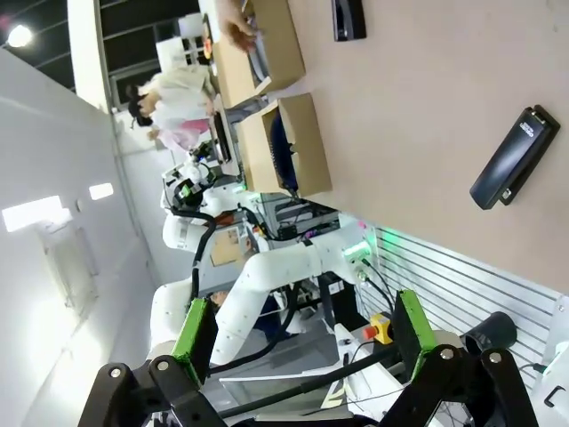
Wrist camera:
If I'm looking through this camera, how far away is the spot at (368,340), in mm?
995 mm
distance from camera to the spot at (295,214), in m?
2.604 m
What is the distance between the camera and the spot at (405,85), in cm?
42.1 cm
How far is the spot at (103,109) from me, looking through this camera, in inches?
176.4 in
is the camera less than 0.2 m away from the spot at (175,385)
Yep
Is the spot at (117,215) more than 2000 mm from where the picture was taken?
Yep
